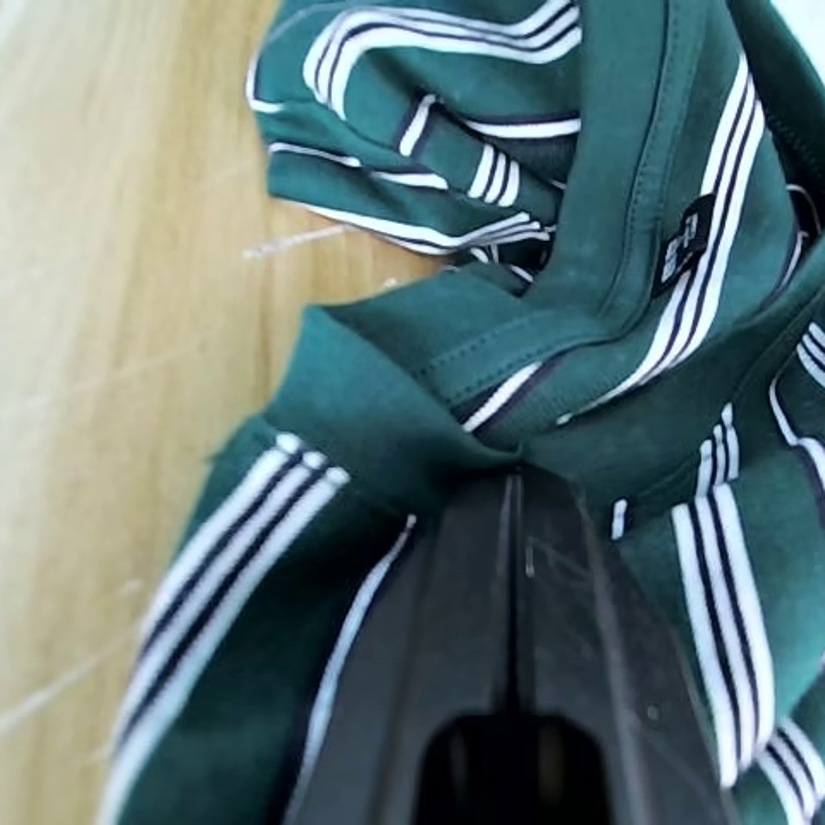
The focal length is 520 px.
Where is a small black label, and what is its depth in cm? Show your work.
Location: (686, 244)
Endpoints: (667, 283), (713, 197)
Span in the image = √((713 - 667)² + (283 - 197)²) = 98 px
Actual span ≈ 2.1 cm
Distance from the camera = focal length × actual span / span in the image = 520 × 2.1 / 98 = 11.1 cm
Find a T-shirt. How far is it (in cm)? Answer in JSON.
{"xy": [683, 313], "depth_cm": 11.1}
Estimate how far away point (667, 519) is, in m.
0.090
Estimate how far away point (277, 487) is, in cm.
8.1
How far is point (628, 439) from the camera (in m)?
0.109
